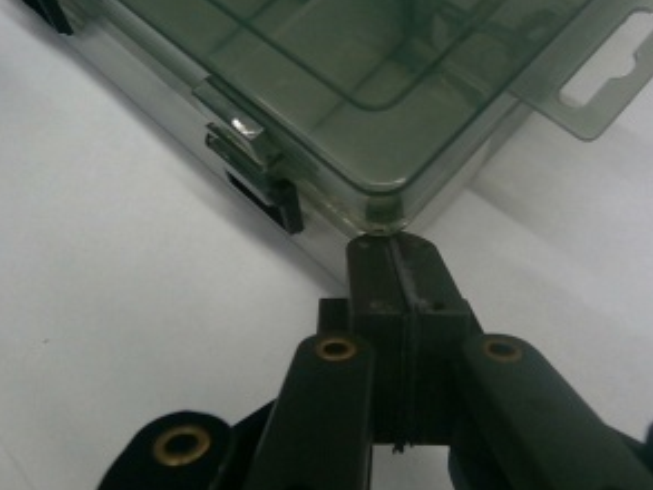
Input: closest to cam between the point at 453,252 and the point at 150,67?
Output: The point at 453,252, it seems.
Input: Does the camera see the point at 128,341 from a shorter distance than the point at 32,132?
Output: yes
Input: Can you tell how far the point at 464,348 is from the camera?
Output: It's roughly 7.1 centimetres from the lens.
